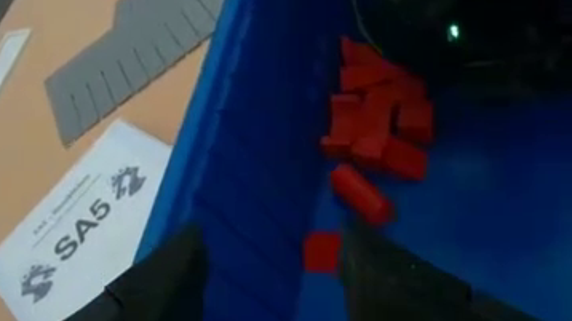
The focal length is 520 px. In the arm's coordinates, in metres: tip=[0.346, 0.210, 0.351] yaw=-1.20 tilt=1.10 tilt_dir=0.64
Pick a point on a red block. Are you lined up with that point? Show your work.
Red block: pixel (321, 245)
Where the gripper would land if lowered straight down: below the image
Error right in the image ≈ -0.086 m
Error up in the image ≈ 0.181 m
Image right, in the arm's axes = (cos(yaw), sin(yaw)) = (cos(-1.20), sin(-1.20)) = (0.362, -0.932)
Image up, in the arm's axes = (-sin(yaw), cos(yaw)) = (0.932, 0.362)
Move = error right × image right + error up × image up = -0.086 × (0.362, -0.932) + 0.181 × (0.932, 0.362) = (0.138, 0.146) m
Target = tip + move = (0.346, 0.210) + (0.138, 0.146) = (0.484, 0.356) m
Length of the move = √(0.138² + 0.146²) = 0.201 m
Lined up (within 0.02 m)? 0.201 ≥ 0.02, so no
